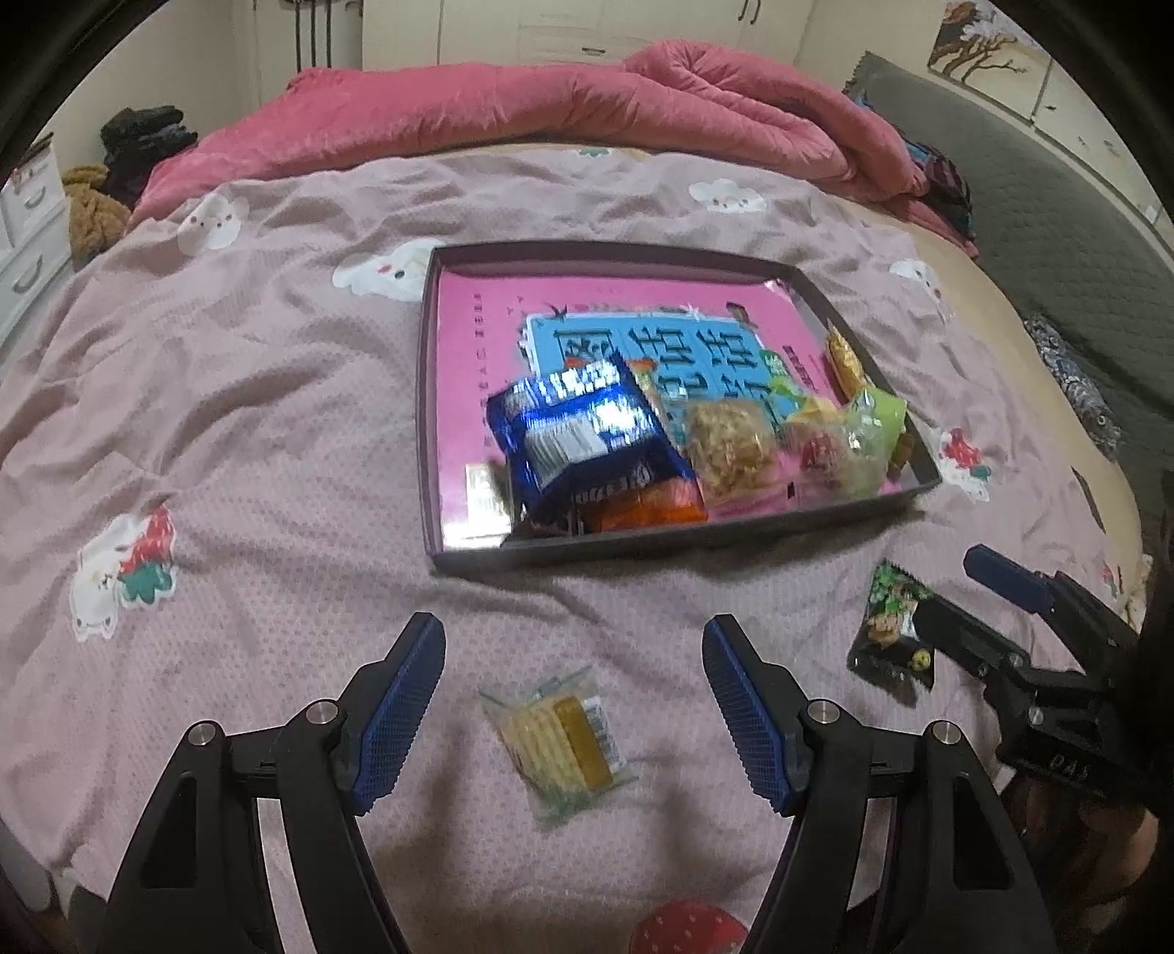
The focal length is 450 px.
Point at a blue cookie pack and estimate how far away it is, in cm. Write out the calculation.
Position in the image: (580, 435)
Edges: (506, 458), (656, 414)
Apparent size = √((656 - 506)² + (458 - 414)²) = 156 px
Physical size ≈ 6.5 cm
Distance = focal length · physical size / apparent size = 450 · 6.5 / 156 = 18.8 cm
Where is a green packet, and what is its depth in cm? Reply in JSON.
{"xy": [890, 654], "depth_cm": 17.7}
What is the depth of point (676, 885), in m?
0.132
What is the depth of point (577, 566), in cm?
18.6
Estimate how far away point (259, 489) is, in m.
0.188
